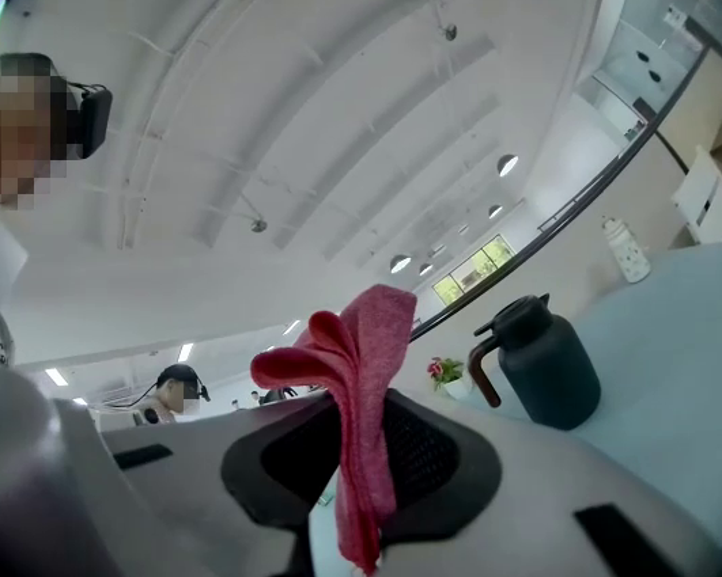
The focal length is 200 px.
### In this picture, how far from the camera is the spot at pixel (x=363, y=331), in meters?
0.10

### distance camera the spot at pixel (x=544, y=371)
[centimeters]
22

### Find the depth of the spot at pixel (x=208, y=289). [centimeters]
277

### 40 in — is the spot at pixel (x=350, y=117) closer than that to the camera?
no

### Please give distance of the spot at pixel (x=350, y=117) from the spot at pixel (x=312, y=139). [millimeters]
654

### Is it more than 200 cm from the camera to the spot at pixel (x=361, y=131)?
yes

